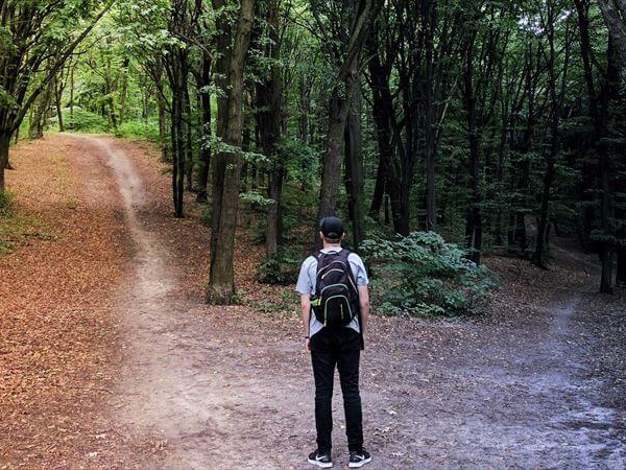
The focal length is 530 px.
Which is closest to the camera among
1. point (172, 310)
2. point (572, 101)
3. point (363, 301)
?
point (363, 301)

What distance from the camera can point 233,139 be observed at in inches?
440

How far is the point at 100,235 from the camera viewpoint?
18758 mm

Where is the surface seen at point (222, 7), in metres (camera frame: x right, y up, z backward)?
(-1.92, 4.86, -11.56)

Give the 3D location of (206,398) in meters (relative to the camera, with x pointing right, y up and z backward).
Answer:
(-1.27, -1.94, -6.44)

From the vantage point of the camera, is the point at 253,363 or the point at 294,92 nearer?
the point at 253,363

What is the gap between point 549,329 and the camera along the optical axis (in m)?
12.8

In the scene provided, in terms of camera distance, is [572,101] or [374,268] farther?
[572,101]

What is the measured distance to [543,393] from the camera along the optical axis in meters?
7.36

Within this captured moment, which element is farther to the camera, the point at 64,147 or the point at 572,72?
the point at 64,147

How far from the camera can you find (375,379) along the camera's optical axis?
24.2 feet

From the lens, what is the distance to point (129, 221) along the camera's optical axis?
2122 centimetres

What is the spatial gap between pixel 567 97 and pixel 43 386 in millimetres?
26771

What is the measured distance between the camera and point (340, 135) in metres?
13.0

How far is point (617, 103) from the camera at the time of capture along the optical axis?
2054 centimetres

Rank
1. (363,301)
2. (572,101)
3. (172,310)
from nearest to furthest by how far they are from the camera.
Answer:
(363,301)
(172,310)
(572,101)

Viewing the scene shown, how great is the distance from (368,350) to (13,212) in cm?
1533

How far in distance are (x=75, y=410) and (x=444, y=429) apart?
409 cm

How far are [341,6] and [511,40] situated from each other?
1132 cm

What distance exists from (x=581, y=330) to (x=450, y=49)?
31.8 ft

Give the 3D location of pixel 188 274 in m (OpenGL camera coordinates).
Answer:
(-3.48, -1.10, -15.19)

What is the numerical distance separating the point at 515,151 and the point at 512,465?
24351 millimetres

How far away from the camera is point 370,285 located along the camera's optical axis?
44.5 feet
